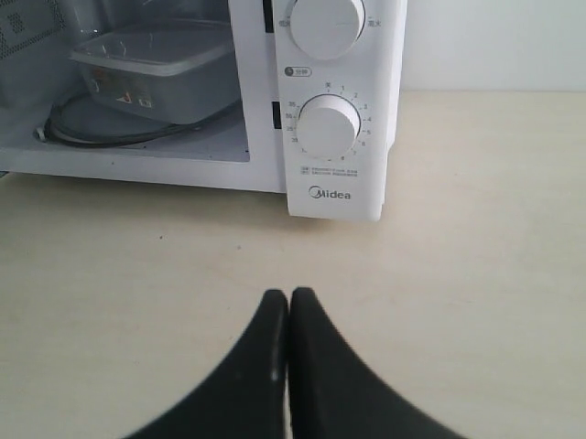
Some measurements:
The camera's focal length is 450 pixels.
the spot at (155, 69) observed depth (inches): 16.5
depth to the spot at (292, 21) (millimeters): 287
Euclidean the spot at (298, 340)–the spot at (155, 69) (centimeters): 38.1
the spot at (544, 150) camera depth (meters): 0.496
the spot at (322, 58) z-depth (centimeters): 29.6
